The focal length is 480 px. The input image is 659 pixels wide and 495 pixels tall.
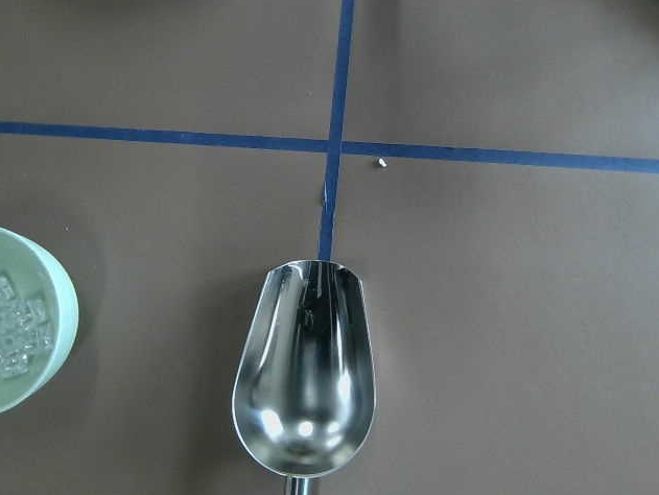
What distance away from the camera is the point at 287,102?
38.2 centimetres

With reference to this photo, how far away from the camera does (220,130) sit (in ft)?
1.267

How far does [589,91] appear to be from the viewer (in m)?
0.358

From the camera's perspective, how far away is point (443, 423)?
357 mm

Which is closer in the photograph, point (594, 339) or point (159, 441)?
point (594, 339)

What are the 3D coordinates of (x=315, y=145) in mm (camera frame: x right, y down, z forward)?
(-11, -80, 377)

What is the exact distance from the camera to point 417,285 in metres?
0.364

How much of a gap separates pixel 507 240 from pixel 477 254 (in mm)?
24

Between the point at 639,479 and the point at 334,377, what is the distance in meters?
0.229

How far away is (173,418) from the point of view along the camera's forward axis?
378 millimetres

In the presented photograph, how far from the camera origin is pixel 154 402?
38.0 centimetres

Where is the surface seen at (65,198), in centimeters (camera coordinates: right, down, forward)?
(-21.7, -4.0, 39.8)

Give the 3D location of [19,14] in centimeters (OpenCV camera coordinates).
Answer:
(-26.4, -19.9, 41.0)

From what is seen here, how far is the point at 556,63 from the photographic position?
1.187 feet

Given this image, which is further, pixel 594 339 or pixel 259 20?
pixel 259 20

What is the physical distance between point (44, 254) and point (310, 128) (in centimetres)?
23.1

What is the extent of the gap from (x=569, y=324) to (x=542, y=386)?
50 mm

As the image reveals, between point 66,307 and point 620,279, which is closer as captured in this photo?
point 620,279

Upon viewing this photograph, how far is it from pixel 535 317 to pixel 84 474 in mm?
370

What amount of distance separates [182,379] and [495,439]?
24.1 centimetres

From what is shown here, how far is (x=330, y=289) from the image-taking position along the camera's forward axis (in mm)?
357
